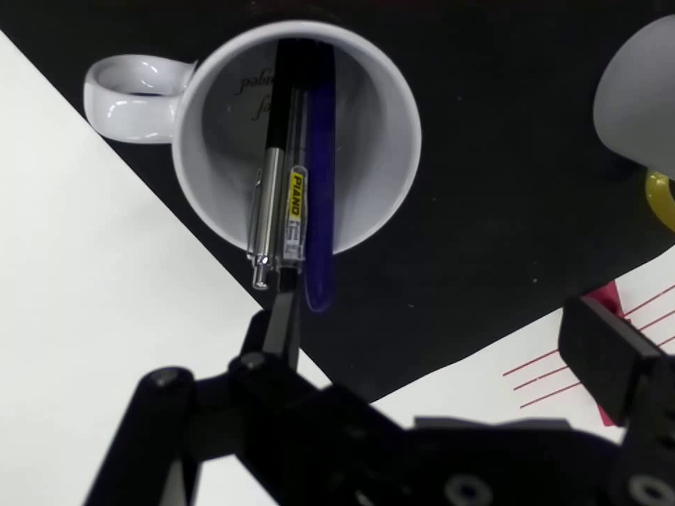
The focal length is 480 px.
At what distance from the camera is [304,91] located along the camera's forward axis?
0.211m

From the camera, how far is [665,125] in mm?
240

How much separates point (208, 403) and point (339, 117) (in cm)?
18.8

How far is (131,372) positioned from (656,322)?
42.4cm

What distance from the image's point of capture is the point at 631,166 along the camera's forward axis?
0.316 metres

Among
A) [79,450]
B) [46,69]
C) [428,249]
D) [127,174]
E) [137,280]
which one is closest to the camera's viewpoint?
[46,69]

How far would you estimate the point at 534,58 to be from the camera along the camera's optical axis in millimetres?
268

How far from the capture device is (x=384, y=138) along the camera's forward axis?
20.6 centimetres

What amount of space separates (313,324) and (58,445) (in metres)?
0.221

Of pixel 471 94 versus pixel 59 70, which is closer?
pixel 59 70

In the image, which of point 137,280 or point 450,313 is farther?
point 450,313

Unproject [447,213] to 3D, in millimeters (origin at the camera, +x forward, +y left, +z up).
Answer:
(313, -71, 25)

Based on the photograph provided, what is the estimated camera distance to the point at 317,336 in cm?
35.3

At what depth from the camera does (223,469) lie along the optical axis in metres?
0.420

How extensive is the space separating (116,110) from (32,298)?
0.611 feet

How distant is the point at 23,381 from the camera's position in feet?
1.086

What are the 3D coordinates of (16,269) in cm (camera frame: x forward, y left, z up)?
(28.6, 19.1, -1.0)

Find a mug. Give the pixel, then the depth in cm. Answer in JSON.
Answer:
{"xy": [403, 133], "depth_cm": 18.3}
